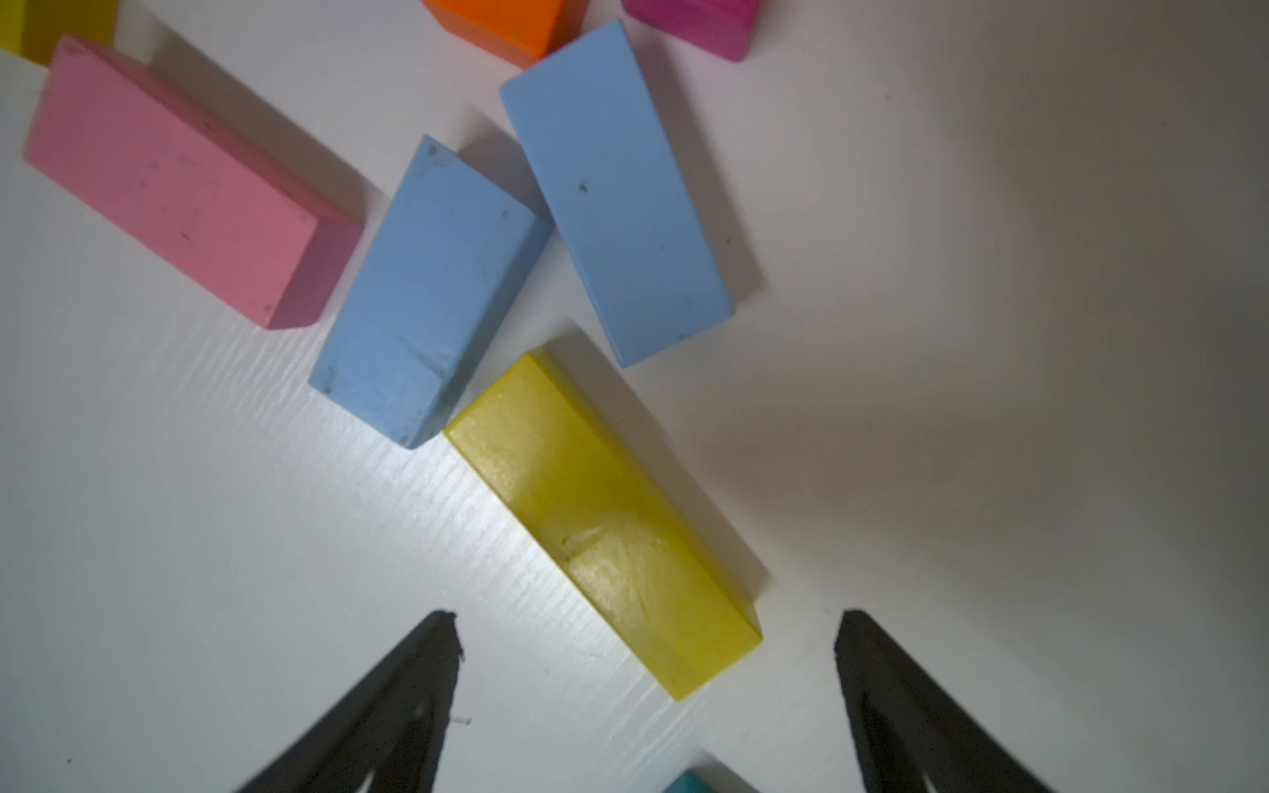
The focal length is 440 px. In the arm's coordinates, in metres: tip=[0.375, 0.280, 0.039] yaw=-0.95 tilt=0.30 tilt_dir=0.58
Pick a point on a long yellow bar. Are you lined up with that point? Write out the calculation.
Long yellow bar: pixel (604, 528)
Going straight down, the gripper lands at: (639, 593)
Gap right in the picture ≈ -0.009 m
Gap up in the picture ≈ 0.016 m
Picture right, in the arm's axes = (cos(yaw), sin(yaw)) = (cos(-0.95), sin(-0.95)) = (0.582, -0.813)
Picture up, in the arm's axes = (-sin(yaw), cos(yaw)) = (0.813, 0.582)
Move = gap right · picture right + gap up · picture up = -0.009 · (0.582, -0.813) + 0.016 · (0.813, 0.582) = (0.008, 0.017) m
Goal = tip + move = (0.375, 0.280) + (0.008, 0.017) = (0.383, 0.297) m
Distance to move = √(0.008² + 0.017²) = 0.019 m
Lined up (within 0.02 m)? 0.019 < 0.02, so yes
